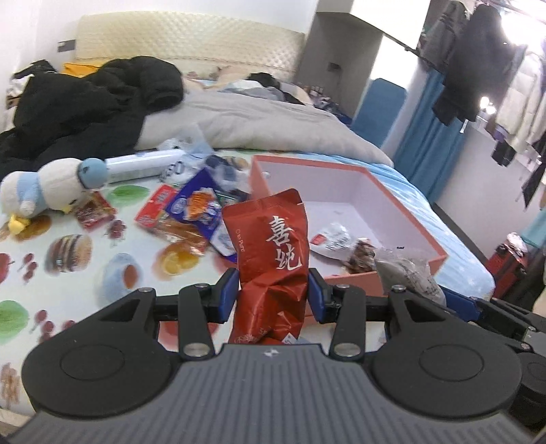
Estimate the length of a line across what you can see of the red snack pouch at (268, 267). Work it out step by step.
Physical span ≈ 4.0 cm
Edge pixels: (239, 269), (308, 265)
Span in the image = √((308 - 239)² + (269 - 265)²) = 69 px
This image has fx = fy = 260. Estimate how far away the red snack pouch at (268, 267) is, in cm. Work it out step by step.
Distance from the camera = focal length · physical span / span in the image = 260 · 4.0 / 69 = 15.1 cm
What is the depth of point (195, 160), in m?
0.533
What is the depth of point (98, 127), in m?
0.542
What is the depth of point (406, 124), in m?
2.135
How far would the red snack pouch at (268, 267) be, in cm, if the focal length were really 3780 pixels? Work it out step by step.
Distance from the camera = focal length · physical span / span in the image = 3780 · 4.0 / 69 = 219.1 cm
